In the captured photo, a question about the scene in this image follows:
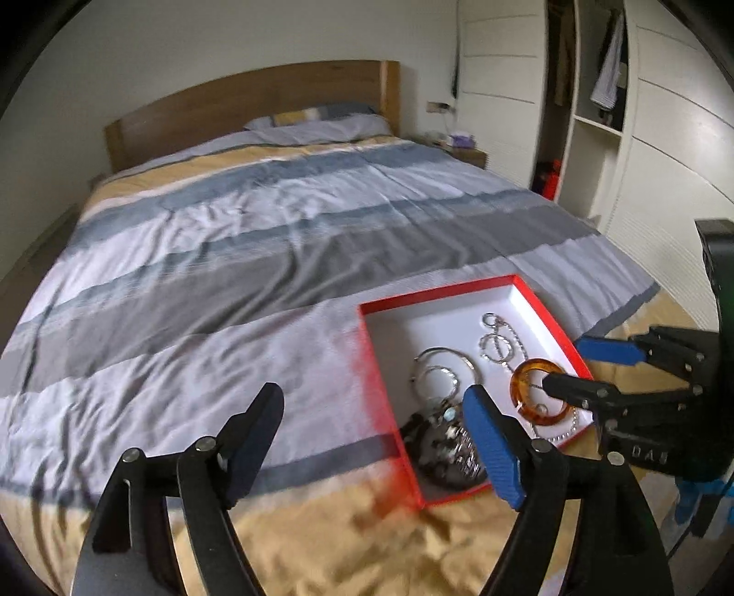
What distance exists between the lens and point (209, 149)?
1007mm

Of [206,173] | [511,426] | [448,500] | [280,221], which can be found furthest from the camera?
[206,173]

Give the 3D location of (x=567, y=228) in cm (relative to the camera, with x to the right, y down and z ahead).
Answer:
(43.3, -18.7, 50.0)

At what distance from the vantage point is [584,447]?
19.6 cm

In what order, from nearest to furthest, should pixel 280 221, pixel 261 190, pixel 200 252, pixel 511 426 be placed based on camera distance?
pixel 511 426
pixel 200 252
pixel 280 221
pixel 261 190

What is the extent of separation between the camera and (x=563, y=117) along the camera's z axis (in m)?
1.00

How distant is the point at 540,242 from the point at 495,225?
0.10 metres

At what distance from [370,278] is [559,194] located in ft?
4.74

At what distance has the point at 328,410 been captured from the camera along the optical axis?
9.57 inches

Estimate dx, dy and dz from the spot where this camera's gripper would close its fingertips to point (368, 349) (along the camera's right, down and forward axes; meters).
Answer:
(-0.004, 0.001, 0.137)

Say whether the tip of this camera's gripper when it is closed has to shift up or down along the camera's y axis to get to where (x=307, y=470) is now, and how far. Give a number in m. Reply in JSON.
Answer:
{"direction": "down", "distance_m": 0.094}

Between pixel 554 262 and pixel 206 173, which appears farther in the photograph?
pixel 206 173

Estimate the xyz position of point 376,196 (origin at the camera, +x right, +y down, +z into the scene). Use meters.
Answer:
(0.008, -0.264, 0.607)

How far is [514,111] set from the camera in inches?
45.33

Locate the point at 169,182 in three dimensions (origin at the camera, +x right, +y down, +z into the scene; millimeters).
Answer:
(-867, -554, 877)

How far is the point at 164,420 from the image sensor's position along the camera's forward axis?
0.22 metres

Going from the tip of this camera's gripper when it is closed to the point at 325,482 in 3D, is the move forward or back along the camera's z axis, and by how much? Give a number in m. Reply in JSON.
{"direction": "forward", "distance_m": 0.063}

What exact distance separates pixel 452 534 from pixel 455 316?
0.24 meters

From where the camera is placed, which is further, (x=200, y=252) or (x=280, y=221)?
(x=280, y=221)

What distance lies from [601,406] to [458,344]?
193 millimetres

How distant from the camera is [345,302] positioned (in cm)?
34.6

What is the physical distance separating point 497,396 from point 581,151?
1613 millimetres

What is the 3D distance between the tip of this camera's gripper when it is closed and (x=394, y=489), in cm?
12.1

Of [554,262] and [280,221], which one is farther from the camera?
[280,221]

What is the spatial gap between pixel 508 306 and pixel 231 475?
0.35 metres

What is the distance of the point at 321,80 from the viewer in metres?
1.19

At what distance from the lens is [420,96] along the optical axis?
1471 millimetres
